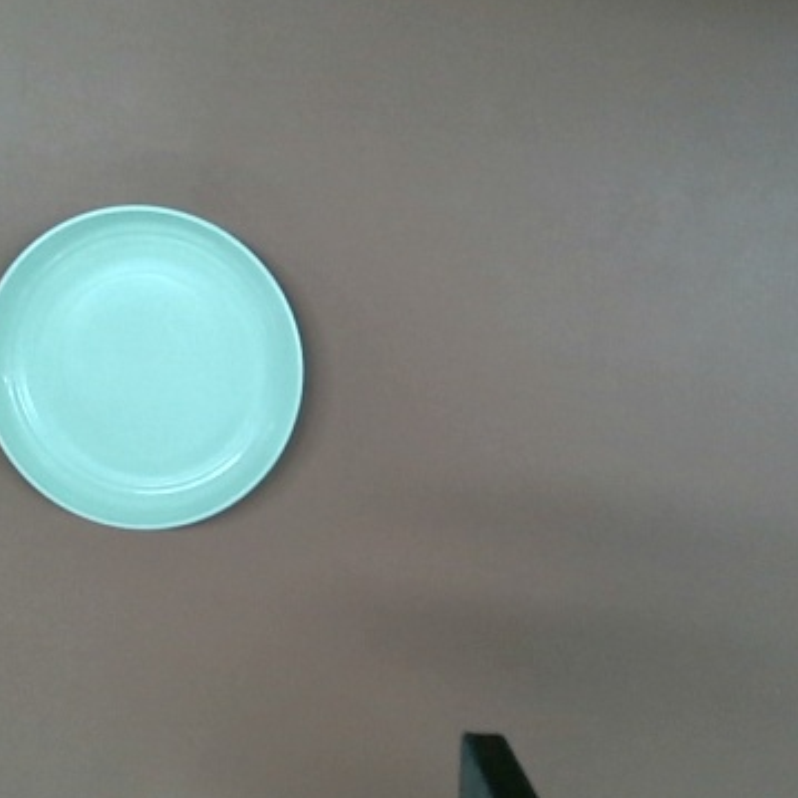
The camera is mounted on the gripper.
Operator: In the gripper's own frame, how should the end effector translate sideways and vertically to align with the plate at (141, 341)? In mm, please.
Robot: Shift 68 millimeters to the left and 77 millimeters up.
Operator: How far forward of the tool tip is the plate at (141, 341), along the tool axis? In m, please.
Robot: About 0.391 meters.
